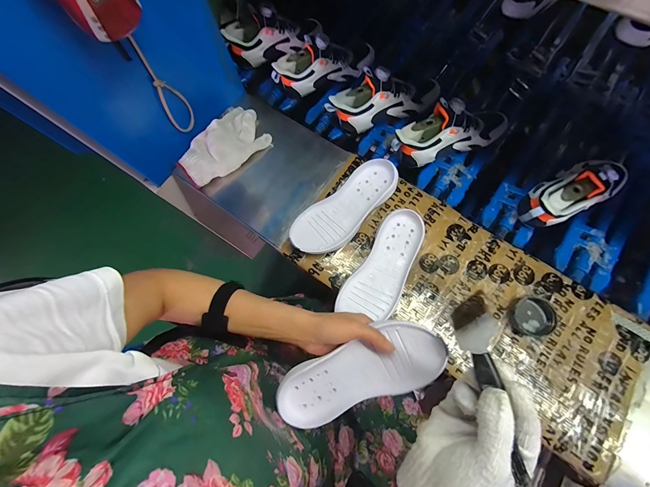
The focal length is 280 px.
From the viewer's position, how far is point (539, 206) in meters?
0.45

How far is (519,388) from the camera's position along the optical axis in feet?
0.76

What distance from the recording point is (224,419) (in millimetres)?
221

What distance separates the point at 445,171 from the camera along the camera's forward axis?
22.02 inches

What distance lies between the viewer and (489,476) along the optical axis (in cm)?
22.2

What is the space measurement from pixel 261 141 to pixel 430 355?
1.584ft

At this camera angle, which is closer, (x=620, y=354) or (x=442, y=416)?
(x=442, y=416)

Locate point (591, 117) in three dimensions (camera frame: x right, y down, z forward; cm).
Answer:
(51.7, -24.5, 53.7)

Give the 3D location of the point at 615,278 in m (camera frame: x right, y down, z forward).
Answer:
(0.548, 0.066, 0.522)

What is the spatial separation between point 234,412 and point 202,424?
3.1 cm

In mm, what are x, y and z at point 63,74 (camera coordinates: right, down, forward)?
(-406, -262, 429)

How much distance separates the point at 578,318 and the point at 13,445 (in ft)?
2.04

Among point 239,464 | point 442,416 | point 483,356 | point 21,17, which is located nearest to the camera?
point 239,464

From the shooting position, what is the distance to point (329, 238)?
1.601 feet

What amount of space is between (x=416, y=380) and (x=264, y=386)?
7.90 inches

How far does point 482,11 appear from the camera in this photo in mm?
669

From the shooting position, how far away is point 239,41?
1.979ft

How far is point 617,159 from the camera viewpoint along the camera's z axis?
533mm

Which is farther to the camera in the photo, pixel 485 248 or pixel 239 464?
pixel 485 248

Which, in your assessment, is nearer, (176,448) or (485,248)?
(176,448)

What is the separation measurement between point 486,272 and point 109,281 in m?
0.51

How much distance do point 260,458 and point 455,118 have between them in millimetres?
542

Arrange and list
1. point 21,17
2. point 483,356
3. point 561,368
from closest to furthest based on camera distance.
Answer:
point 483,356, point 21,17, point 561,368
